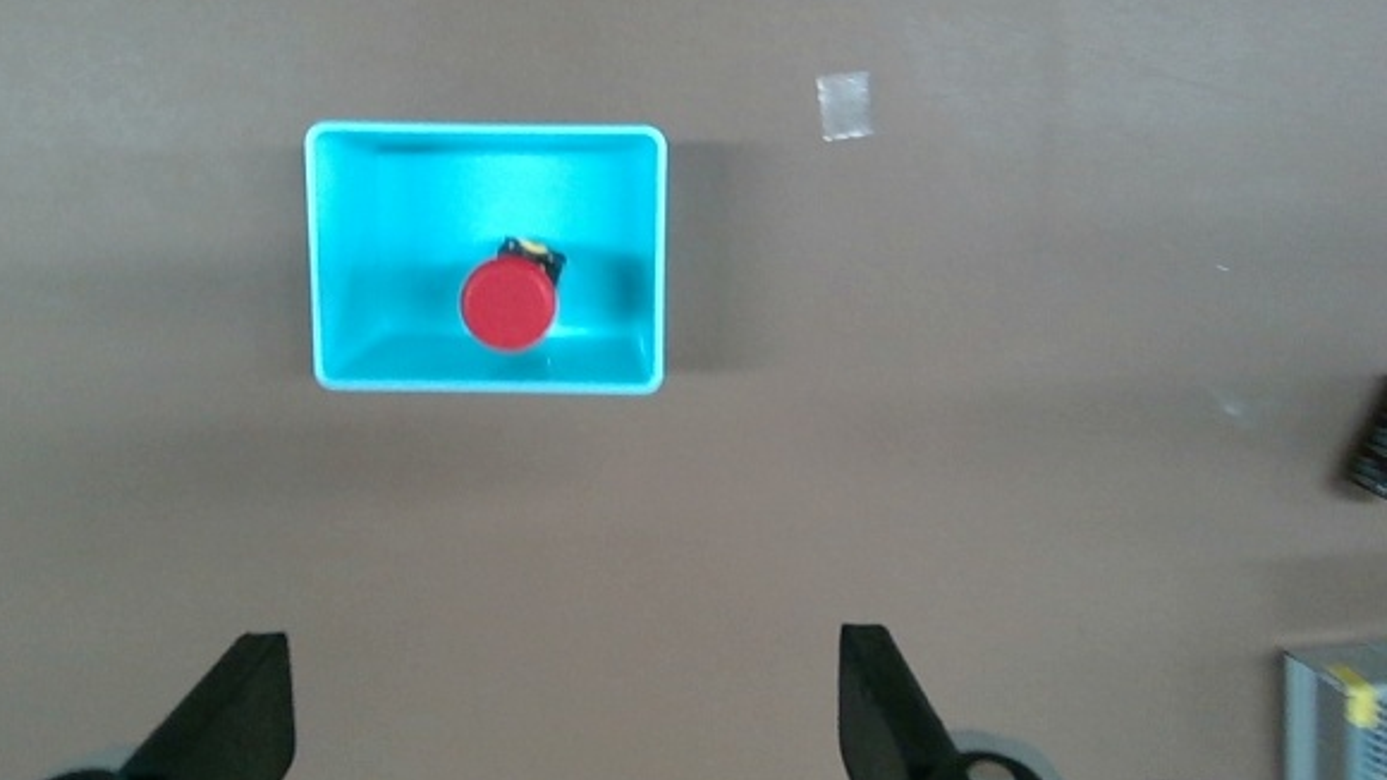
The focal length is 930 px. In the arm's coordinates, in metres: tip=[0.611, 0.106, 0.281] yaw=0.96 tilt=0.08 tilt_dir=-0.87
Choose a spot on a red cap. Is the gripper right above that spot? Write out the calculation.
Red cap: pixel (508, 295)
Where the gripper would land: (620, 327)
Offset right in the picture ≈ -0.043 m
Offset up in the picture ≈ 0.028 m
Picture right, in the arm's axes = (cos(yaw), sin(yaw)) = (cos(0.96), sin(0.96)) = (0.574, 0.819)
Picture up, in the arm's axes = (-sin(yaw), cos(yaw)) = (-0.819, 0.574)
Move = offset right × picture right + offset up × picture up = -0.043 × (0.574, 0.819) + 0.028 × (-0.819, 0.574) = (-0.048, -0.019) m
Goal = tip + move = (0.611, 0.106) + (-0.048, -0.019) = (0.563, 0.087) m
Length of the move = √((-0.048)² + (-0.019)²) = 0.052 m
Lined up (within 0.02 m)? 0.052 ≥ 0.02, so no
